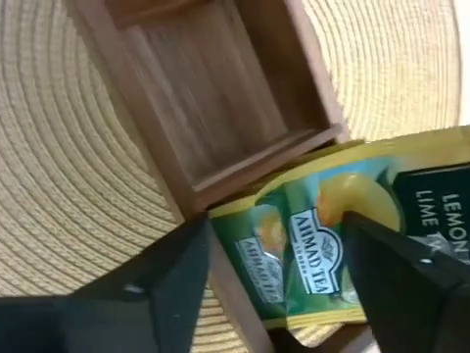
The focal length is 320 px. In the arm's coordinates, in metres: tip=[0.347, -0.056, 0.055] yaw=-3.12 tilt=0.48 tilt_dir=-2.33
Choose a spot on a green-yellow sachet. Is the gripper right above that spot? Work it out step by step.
Green-yellow sachet: pixel (377, 196)
Where the gripper would land: (285, 230)
Offset right in the image ≈ 0.021 m
Offset up in the image ≈ 0.013 m
Image right, in the arm's axes = (cos(yaw), sin(yaw)) = (cos(-3.12), sin(-3.12)) = (-1.000, -0.022)
Image up, in the arm's axes = (-sin(yaw), cos(yaw)) = (0.022, -1.000)
Move = offset right · image right + offset up · image up = 0.021 · (-1.000, -0.022) + 0.013 · (0.022, -1.000) = (-0.021, -0.013) m
New position = tip + move = (0.347, -0.056) + (-0.021, -0.013) = (0.326, -0.069) m
Length of the move = √((-0.021)² + (-0.013)²) = 0.025 m
Lined up (within 0.02 m)? 0.025 ≥ 0.02, so no
